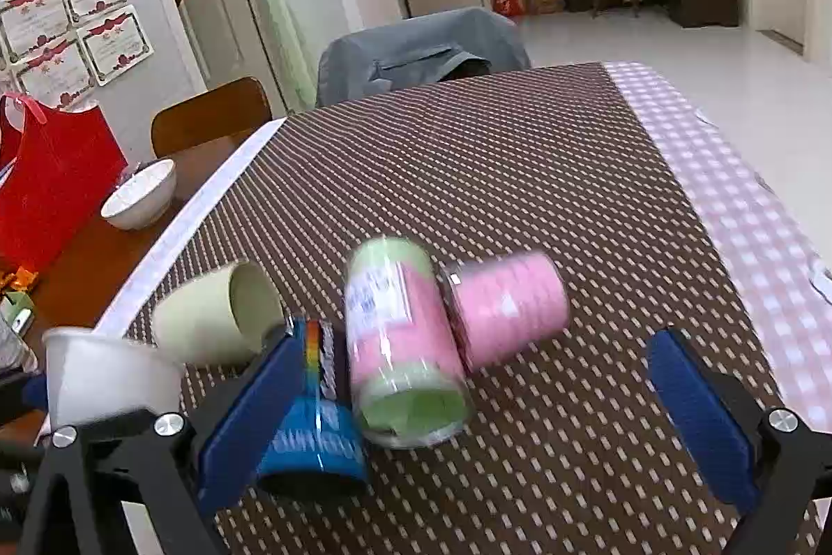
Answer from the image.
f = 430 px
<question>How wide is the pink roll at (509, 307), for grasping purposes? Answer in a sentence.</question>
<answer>I'd say 0.066 metres.</answer>
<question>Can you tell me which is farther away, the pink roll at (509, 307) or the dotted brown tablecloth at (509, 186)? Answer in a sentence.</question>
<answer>That's the dotted brown tablecloth.</answer>
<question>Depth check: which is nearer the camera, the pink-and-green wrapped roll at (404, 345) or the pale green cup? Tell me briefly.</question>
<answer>Should be the pink-and-green wrapped roll.</answer>
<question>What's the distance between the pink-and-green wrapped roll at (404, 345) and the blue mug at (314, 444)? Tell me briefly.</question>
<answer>Looks like 0.074 metres.</answer>
